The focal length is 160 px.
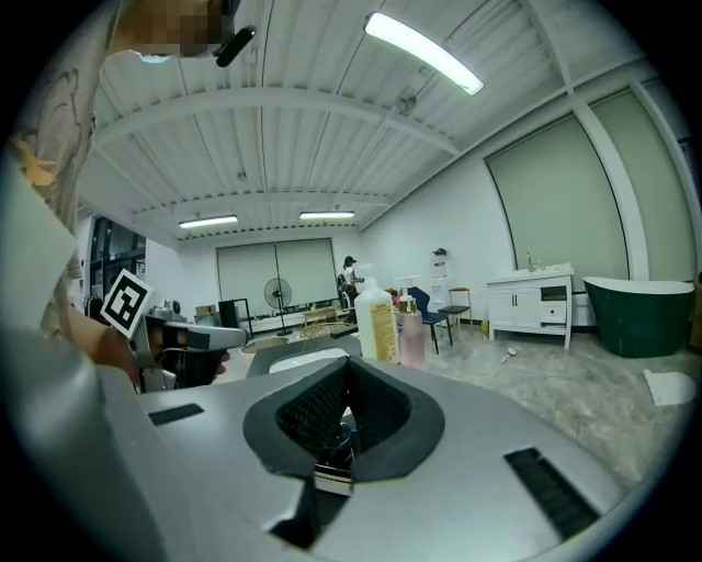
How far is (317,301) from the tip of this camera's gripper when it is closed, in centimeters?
457.5

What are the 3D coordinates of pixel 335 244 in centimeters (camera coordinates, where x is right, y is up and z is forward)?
(-46.2, 104.0, 494.2)

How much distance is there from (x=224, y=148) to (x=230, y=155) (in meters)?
0.153

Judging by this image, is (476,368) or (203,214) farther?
(203,214)

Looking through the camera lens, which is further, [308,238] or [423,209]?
[308,238]

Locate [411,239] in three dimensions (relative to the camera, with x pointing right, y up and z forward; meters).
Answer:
(1.363, 0.859, 3.501)

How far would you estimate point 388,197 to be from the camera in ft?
12.347

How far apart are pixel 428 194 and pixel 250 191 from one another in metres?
3.411

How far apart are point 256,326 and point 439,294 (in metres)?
4.191

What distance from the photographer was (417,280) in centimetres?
351.2

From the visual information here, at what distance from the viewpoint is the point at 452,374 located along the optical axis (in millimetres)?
1372

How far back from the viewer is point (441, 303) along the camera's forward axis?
2.633m

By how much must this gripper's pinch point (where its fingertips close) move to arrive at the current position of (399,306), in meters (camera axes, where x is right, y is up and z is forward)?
(0.109, -0.005, 0.224)

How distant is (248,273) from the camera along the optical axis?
402.3 centimetres

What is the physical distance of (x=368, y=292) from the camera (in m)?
0.452

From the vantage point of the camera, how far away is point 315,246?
186.83 inches

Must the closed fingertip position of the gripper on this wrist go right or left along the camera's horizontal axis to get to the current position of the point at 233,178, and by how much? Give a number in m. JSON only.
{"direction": "left", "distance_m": 1.888}

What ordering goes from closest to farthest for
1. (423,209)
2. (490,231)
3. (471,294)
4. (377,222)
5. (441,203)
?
(490,231) < (471,294) < (441,203) < (423,209) < (377,222)

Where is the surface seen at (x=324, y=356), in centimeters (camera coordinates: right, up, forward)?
(-10.9, -32.3, 64.8)

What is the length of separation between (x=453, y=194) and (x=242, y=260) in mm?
5049

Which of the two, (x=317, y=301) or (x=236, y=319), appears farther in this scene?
(x=317, y=301)

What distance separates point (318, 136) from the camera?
68.75 inches

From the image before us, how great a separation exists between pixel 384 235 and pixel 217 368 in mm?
4455

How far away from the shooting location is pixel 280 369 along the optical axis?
0.548m

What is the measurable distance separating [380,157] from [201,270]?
16.397ft

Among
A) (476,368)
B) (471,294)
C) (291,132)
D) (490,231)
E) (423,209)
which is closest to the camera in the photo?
(476,368)

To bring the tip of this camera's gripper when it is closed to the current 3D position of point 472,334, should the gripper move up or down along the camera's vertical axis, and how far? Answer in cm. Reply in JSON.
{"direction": "down", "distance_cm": 79.6}
